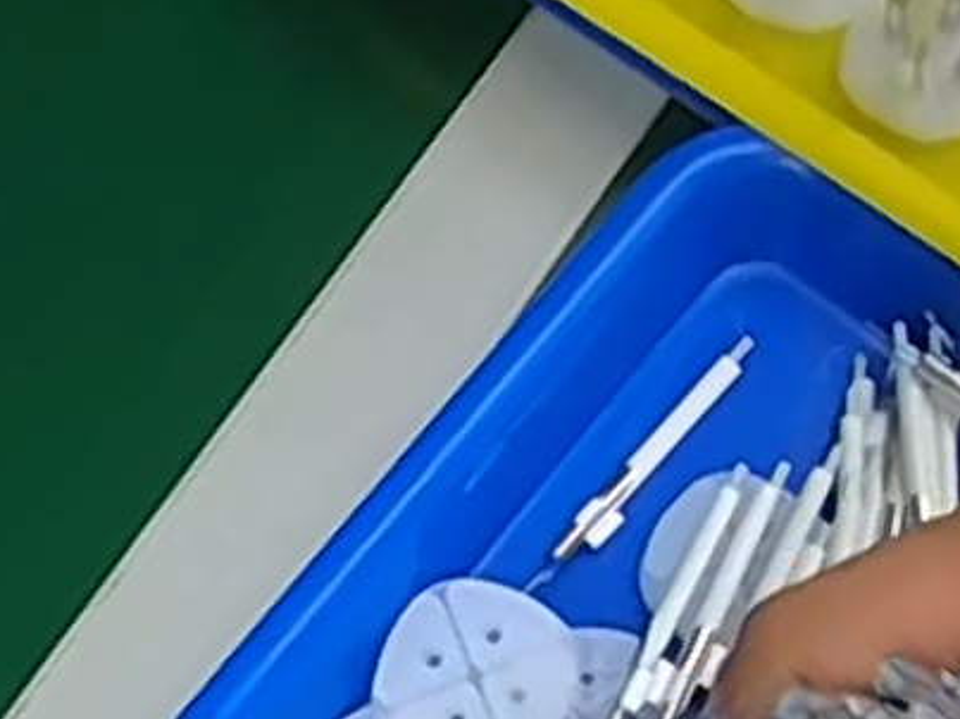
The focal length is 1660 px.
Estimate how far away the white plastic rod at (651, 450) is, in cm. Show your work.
Opposite edges: (754, 340), (551, 566)
Real size ≈ 6.2 cm
Size in the image = √((754 − 551)² + (566 − 340)²) = 304 px
Depth = focal length × real size / size in the image = 1660 × 6.2 / 304 = 33.9 cm
